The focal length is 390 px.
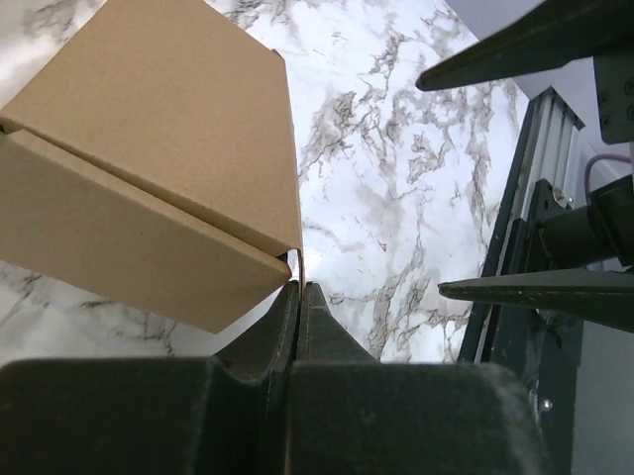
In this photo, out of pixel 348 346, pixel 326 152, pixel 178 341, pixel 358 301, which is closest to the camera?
pixel 348 346

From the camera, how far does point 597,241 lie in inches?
15.37

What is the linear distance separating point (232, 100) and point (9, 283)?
0.456 feet

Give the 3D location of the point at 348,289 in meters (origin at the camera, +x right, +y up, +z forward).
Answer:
(0.021, -0.035, 0.290)

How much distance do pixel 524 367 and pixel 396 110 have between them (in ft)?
0.916

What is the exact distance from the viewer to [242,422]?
5.0cm

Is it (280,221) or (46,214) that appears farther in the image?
(280,221)

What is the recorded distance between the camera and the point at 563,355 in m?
0.403

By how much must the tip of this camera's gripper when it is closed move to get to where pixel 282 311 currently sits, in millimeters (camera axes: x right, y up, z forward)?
(-4, -1, -40)

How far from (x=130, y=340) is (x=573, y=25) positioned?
0.770 feet

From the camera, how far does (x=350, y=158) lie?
0.336 metres

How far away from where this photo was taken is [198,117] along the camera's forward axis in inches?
5.72

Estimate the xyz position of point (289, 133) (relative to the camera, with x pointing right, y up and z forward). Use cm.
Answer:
(-1.4, 5.2, 18.4)

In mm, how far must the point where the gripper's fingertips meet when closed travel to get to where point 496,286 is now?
75

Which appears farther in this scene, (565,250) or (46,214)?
(565,250)

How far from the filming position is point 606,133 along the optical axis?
0.554 ft

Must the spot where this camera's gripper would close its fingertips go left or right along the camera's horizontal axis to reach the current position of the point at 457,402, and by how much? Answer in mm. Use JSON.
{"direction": "right", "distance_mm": 17}

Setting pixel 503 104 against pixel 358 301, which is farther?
pixel 503 104

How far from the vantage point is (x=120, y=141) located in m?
0.115

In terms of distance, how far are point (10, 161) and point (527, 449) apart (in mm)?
126

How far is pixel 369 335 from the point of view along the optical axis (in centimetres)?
28.6

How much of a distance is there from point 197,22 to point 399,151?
0.763ft

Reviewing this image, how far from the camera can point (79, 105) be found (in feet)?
0.368

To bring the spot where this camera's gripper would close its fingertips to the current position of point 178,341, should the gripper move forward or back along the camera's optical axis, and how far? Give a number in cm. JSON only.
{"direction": "forward", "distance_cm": 6.7}

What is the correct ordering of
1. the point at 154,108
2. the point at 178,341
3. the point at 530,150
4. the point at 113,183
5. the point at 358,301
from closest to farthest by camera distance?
the point at 113,183 < the point at 154,108 < the point at 178,341 < the point at 358,301 < the point at 530,150

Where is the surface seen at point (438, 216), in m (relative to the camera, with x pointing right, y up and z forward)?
(0.114, 0.025, 0.373)

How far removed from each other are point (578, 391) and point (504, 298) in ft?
1.142
